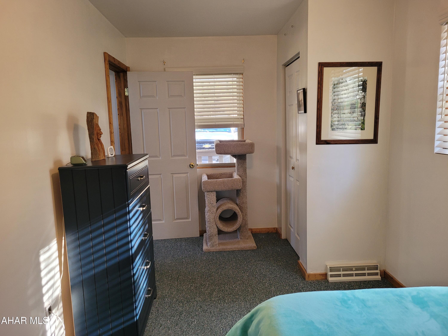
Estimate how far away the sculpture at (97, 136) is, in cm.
226.6
